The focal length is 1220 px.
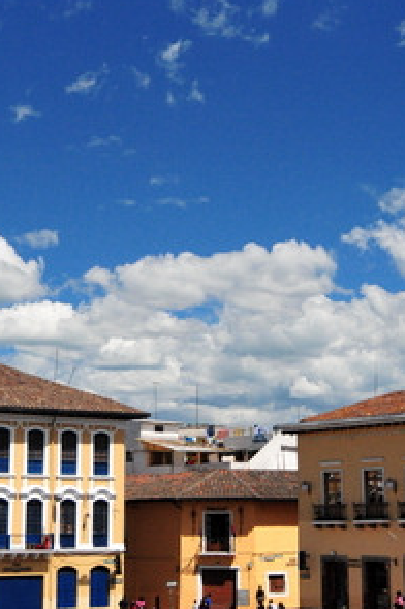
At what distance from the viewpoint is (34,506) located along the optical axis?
56467mm

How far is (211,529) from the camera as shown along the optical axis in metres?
61.7

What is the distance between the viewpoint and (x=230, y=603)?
6161 centimetres

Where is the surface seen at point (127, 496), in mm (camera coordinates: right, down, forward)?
(-3927, 9908, 64367)

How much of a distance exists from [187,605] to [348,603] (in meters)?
10.7

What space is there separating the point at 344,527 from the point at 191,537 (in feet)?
34.8

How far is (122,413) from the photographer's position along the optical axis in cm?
5919

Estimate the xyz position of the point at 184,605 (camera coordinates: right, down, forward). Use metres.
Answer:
(-0.88, 14.58, 60.95)

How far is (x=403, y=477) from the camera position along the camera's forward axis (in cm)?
5141

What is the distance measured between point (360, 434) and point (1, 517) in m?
16.4

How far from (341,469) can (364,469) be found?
127 cm

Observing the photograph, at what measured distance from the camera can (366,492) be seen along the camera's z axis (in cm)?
5286

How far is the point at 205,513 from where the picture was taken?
2425 inches

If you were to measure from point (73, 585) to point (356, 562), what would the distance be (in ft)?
43.9

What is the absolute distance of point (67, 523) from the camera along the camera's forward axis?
5751cm

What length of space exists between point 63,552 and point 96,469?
4.20 metres

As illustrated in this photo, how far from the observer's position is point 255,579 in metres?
61.8

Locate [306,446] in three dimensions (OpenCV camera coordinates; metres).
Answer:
(4.67, 6.37, 55.82)
